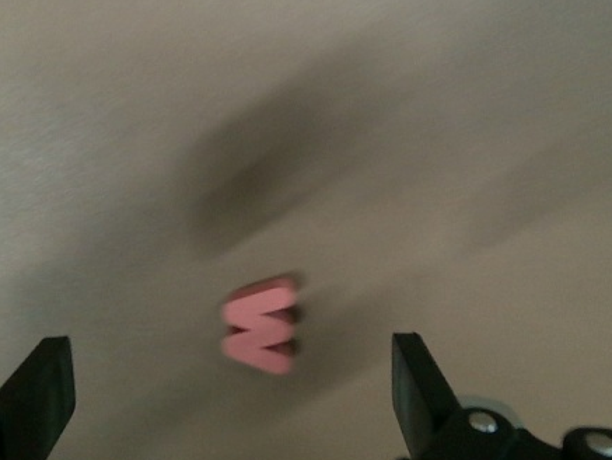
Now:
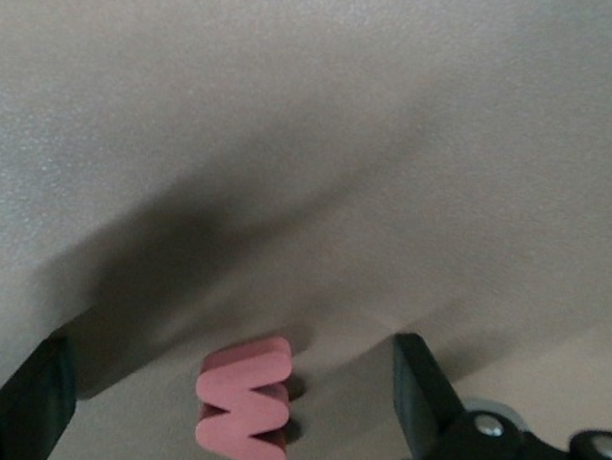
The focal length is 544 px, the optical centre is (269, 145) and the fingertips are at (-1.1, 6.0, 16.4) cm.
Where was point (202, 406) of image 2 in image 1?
[225, 326]
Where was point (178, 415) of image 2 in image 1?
[206, 330]
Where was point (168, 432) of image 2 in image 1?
[198, 343]
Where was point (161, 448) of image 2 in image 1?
[192, 355]
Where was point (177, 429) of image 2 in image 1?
[205, 341]
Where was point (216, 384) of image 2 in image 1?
[237, 311]
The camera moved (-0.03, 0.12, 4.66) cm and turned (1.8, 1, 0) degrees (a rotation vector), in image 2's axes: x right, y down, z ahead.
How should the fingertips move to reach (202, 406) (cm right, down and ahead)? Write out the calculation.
Same point in image 1: (225, 326)
Lens distortion: small
Corrected for the turn = (225, 326) rotated by (-1.8, -1, 0) degrees = (215, 345)
Shift in y = 345 - 406 = -61 px
Pixels from centre = 345 - 145 = 200 px
Depth = (focal length * move down - pixels from centre * move ahead) / shift = (544 * 0.12 - 200 * 4.66) / (-61) = (65.28 - 932) / (-61) = -866.72 / (-61) = 14.2 cm
Right of the camera = (x - centre x) * depth / focal length = (202 - 269) * 14.2 / 544 = -1.7 cm
Down from the camera = (y - centre y) * depth / focal length = (406 - 145) * 14.2 / 544 = 6.8 cm
From the fingertips = (right, down, depth) - fingertips = (-1.7, 6.8, 14.2) - (-1.1, 6.0, 16.4) = (-0.6, 0.8, -2.2) cm
Between the fingers? yes
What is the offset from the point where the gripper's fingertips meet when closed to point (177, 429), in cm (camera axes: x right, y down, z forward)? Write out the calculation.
Same point in image 1: (205, 341)
Lens distortion: small
Corrected for the turn = (205, 341) rotated by (-1.8, -1, 0) degrees = (195, 361)
Shift in y = 361 - 429 = -68 px
Pixels from centre = 361 - 145 = 216 px
Depth = (focal length * move down - pixels from centre * move ahead) / shift = (544 * 0.12 - 216 * 4.66) / (-68) = (65.28 - 1006.56) / (-68) = -941.28 / (-68) = 13.8 cm
Right of the camera = (x - centre x) * depth / focal length = (177 - 269) * 13.8 / 544 = -2.3 cm
Down from the camera = (y - centre y) * depth / focal length = (429 - 145) * 13.8 / 544 = 7.2 cm
From the fingertips = (right, down, depth) - fingertips = (-2.3, 7.2, 13.8) - (-1.1, 6.0, 16.4) = (-1.2, 1.2, -2.6) cm
Between the fingers? maybe
